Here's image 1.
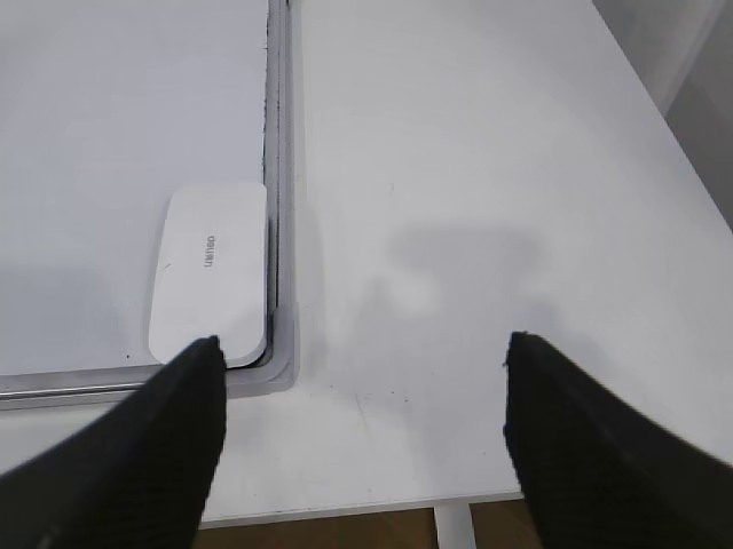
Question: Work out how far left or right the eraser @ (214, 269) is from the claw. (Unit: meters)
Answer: left 0.081

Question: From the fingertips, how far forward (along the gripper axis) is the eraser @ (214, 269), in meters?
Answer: 0.190

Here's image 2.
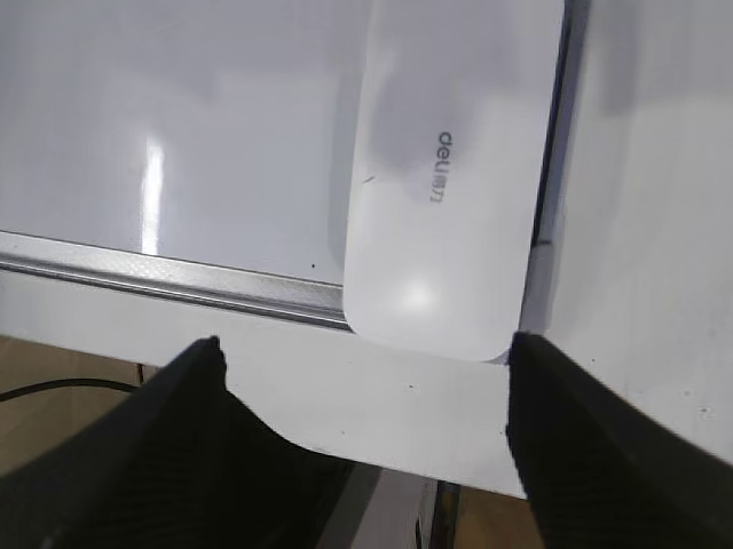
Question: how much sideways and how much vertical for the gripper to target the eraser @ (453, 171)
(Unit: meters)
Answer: right 0.031 / up 0.022

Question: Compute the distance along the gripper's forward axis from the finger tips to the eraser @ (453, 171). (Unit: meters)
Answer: 0.077

